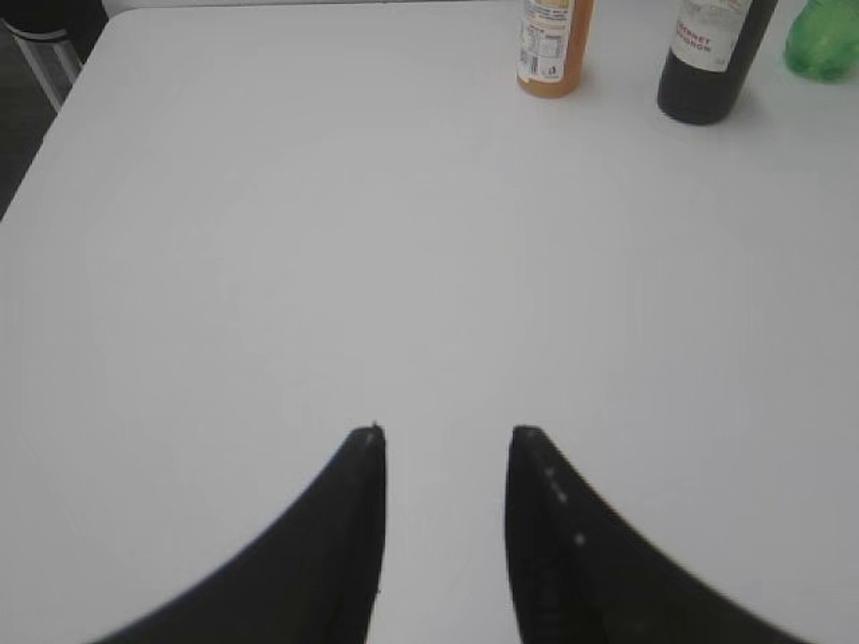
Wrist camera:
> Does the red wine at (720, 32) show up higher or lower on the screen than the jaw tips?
In the picture, the red wine at (720, 32) appears higher than the jaw tips.
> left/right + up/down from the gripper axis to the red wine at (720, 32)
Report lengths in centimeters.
You'd move 18.9 cm to the right and 8.7 cm up.
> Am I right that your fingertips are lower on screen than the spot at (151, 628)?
No.
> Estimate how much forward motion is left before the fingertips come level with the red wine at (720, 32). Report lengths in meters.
0.385 m forward.
